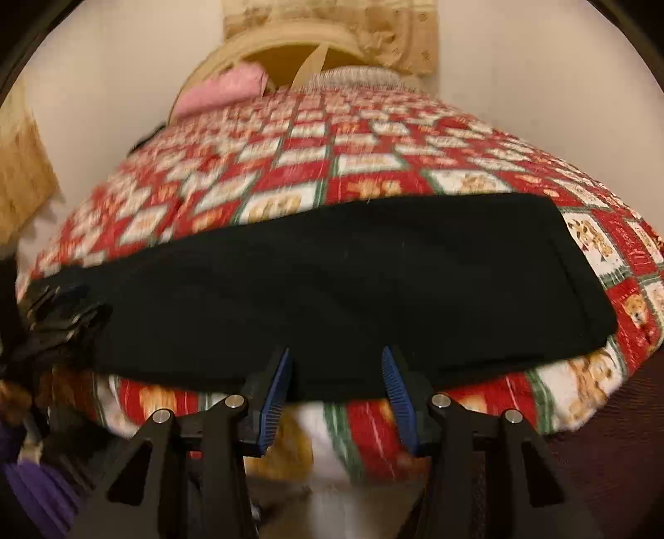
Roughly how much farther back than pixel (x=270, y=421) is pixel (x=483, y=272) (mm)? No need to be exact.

61

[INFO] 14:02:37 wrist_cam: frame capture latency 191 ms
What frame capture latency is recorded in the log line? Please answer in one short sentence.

The recorded frame capture latency is 191 ms.

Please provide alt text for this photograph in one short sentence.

A folded black garment lies across a bed with a red and white patterned cover.

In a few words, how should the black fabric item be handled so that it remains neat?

Lift gently, keeping the folds aligned.

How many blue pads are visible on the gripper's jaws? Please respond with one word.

Two

